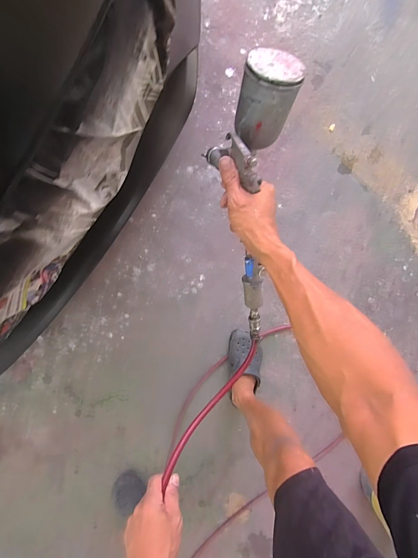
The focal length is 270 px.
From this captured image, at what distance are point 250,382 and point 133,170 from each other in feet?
2.339

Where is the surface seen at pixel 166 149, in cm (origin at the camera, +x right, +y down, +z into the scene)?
(-10.0, -30.6, 64.5)

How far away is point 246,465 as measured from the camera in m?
1.026

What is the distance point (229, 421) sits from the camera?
1.003 m

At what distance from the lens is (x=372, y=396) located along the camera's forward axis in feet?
0.830

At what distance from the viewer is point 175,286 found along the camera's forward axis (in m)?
0.904

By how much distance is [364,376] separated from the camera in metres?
0.262

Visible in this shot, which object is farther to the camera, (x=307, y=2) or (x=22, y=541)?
(x=22, y=541)

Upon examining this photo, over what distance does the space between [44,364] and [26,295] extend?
0.645 meters

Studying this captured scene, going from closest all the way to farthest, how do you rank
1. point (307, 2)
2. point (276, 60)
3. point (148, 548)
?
point (276, 60) → point (148, 548) → point (307, 2)

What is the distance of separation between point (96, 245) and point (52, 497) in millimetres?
1039

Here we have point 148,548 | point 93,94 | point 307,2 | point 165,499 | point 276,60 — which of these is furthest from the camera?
point 307,2

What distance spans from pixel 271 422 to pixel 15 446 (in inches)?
38.13

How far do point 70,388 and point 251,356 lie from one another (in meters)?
0.723

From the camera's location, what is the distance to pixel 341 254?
917mm

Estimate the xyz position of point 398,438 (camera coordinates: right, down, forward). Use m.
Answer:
(0.143, 0.120, 0.207)

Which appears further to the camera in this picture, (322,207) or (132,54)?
(322,207)

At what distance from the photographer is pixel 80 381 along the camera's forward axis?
951 millimetres

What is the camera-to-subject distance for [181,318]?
36.15 inches

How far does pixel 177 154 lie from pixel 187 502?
125.9 cm

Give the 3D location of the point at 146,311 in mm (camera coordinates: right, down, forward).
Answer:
(-209, 108, 912)

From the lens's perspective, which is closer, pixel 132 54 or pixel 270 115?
pixel 132 54

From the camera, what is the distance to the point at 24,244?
30.5 cm
